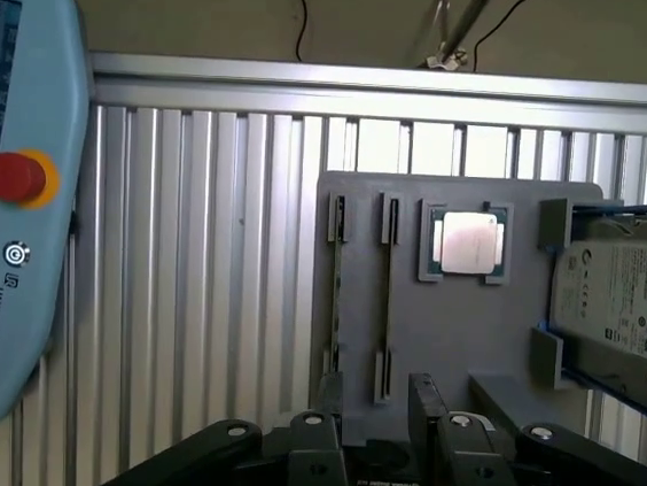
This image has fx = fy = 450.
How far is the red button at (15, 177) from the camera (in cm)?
27.2
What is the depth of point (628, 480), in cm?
8.2
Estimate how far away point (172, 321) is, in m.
0.34
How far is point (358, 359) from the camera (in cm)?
33.1
